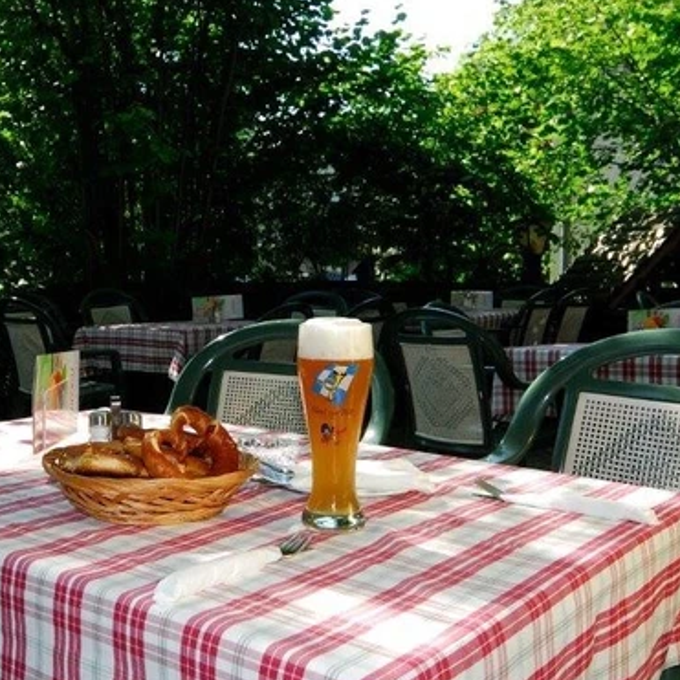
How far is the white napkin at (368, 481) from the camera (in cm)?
141.4
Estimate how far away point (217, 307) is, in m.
6.07
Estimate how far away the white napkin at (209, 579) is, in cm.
99.4
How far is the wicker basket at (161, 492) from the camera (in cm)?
121.4
